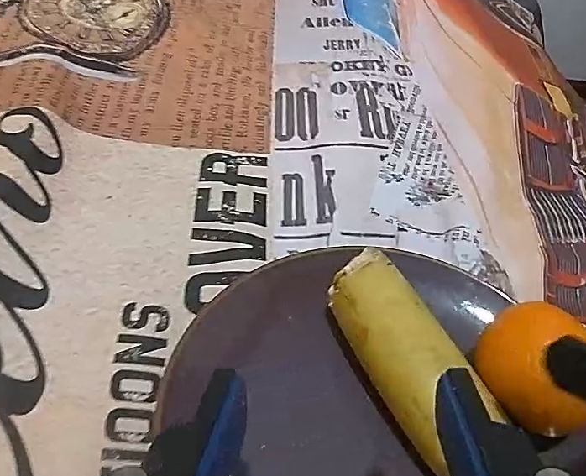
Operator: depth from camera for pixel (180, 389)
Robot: approximately 19.2 centimetres
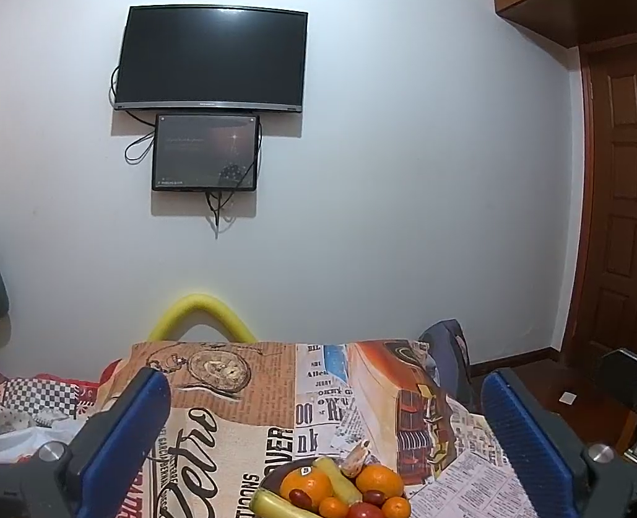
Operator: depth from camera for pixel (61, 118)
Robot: approximately 118.1 centimetres
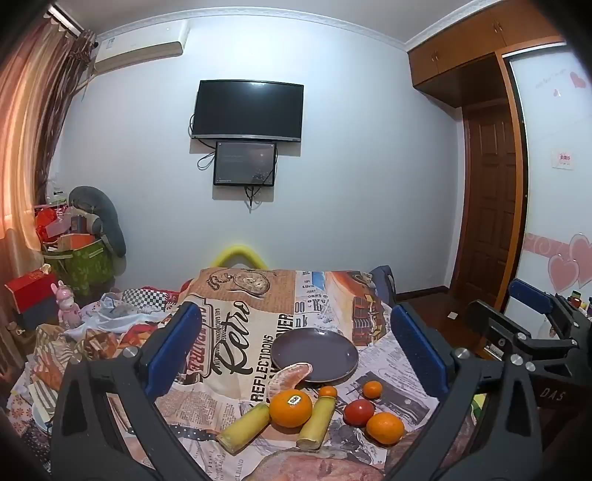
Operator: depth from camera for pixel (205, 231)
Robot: approximately 145.6 centimetres
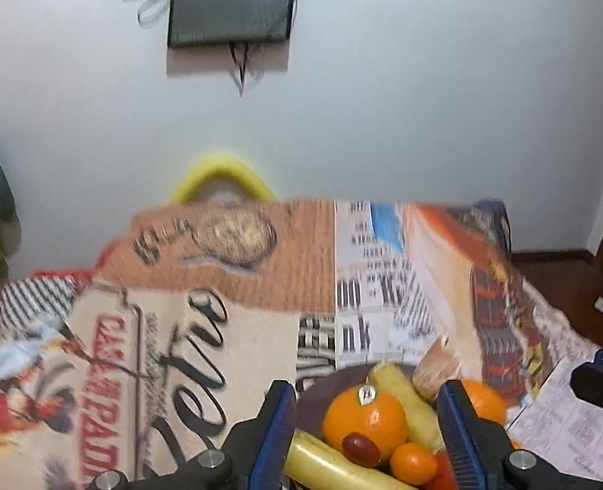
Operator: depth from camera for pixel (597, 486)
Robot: approximately 4.6 centimetres
